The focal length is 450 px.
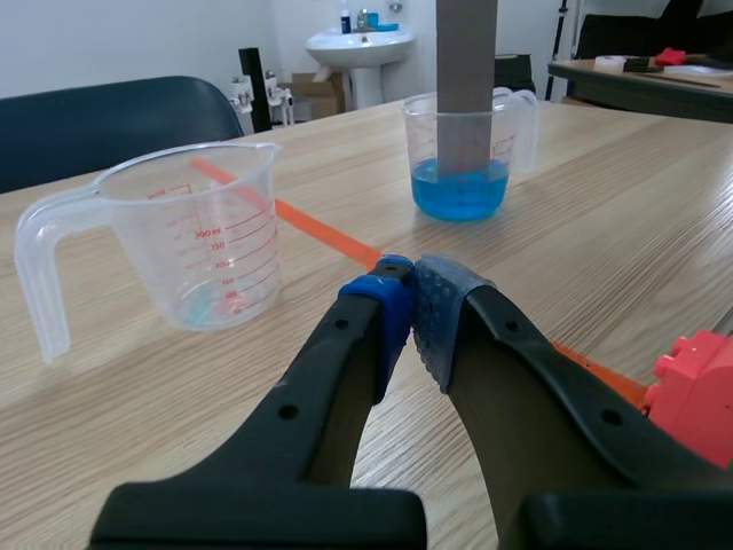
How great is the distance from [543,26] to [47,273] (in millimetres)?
2754

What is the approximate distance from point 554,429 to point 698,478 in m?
0.020

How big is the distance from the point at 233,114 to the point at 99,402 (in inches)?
23.88

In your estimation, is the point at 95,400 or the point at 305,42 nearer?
the point at 95,400

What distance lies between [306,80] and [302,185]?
7.616 ft

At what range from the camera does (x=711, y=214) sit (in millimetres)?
351

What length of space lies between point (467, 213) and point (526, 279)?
0.296ft

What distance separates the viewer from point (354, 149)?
22.17 inches

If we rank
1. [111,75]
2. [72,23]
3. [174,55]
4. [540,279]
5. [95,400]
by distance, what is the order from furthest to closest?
[174,55], [111,75], [72,23], [540,279], [95,400]

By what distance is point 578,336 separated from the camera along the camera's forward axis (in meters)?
0.236

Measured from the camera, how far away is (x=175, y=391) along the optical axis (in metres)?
0.217

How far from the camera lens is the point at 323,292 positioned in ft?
0.936

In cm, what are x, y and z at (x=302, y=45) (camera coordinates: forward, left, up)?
(244.7, 36.9, 130.2)

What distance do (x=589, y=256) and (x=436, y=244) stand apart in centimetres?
10.5

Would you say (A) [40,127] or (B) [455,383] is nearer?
(B) [455,383]

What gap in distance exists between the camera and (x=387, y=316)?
0.366 ft

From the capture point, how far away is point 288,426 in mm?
70

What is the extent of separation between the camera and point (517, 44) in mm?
2447

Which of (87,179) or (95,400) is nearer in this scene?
(95,400)

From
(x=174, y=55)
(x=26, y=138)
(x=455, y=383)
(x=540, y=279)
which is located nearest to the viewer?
(x=455, y=383)

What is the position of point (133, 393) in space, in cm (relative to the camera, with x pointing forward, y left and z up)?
(21.7, 11.5, -5.4)

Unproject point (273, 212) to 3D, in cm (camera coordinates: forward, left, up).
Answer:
(24.6, 5.3, 3.9)

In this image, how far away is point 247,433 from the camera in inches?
2.70
